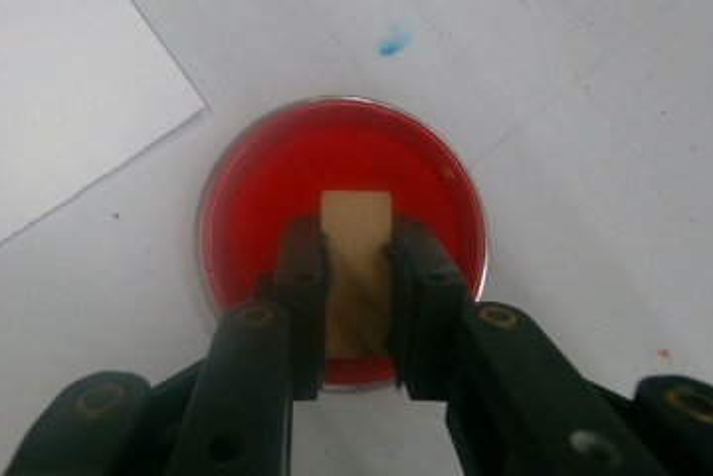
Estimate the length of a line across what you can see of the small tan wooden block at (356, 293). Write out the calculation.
True size ~ 3.5 cm
Edge pixels: (356, 191), (356, 356)
Size in the image = 356 - 191 = 165 px
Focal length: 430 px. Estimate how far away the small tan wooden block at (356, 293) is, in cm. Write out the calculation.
Depth = focal length * true size / size in the image = 430 * 3.5 / 165 = 9.1 cm
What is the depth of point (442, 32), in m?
0.14
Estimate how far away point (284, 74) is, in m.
0.13
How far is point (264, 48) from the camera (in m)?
0.13
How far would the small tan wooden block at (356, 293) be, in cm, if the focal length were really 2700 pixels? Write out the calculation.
Depth = focal length * true size / size in the image = 2700 * 3.5 / 165 = 57.3 cm
